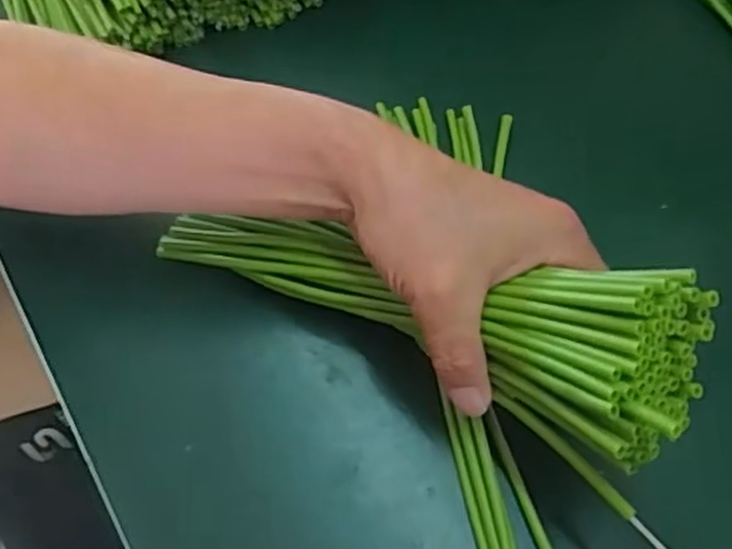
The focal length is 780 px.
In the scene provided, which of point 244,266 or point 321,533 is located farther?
point 244,266

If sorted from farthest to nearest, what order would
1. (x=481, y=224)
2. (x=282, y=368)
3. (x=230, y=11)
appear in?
(x=230, y=11), (x=282, y=368), (x=481, y=224)

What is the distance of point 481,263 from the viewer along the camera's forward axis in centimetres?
31.8

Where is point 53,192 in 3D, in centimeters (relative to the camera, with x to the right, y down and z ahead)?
(-14.6, -3.9, 36.6)

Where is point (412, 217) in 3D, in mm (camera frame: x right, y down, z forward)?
(19, -23, 314)

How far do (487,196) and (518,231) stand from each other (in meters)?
0.020

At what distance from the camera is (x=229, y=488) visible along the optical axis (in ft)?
1.182

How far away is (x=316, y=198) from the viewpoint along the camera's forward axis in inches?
13.65

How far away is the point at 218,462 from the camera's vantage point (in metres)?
0.367

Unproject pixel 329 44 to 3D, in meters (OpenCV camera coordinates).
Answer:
(-0.024, -0.151, 0.510)

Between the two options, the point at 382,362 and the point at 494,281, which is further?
the point at 382,362

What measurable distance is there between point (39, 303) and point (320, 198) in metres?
0.167

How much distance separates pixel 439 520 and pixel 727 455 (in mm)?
138

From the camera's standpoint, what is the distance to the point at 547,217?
0.318m

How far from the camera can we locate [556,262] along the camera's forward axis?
31.6 cm

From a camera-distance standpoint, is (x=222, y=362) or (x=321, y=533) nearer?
(x=321, y=533)

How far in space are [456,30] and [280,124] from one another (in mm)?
231

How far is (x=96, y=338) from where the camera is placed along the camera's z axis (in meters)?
0.398

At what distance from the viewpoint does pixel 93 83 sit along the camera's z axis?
34.5cm

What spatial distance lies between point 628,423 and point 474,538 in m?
0.104

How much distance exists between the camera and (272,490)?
360 millimetres

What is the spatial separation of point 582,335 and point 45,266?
28.1cm

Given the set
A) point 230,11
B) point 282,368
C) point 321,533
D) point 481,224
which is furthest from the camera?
point 230,11
